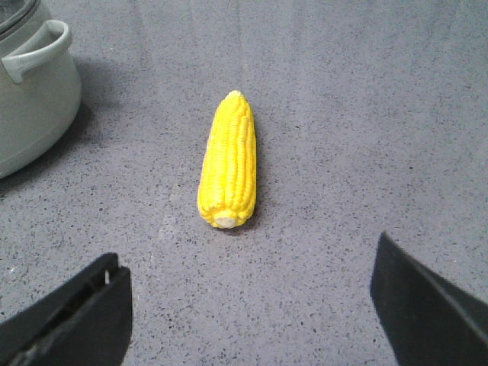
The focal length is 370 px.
How far does the camera sit from the pot? Tell me briefly. About 350 mm from the camera.
What width must the gripper clear to close on the corn? Tell me briefly. Roughly 48 mm.
Could you estimate how far the corn is from the camera? Tell me briefly. Maybe 320 mm.
What distance is there between the pot at [40, 78] and the corn at [227, 179]? Tell me briefly. Straight line: 200 mm.
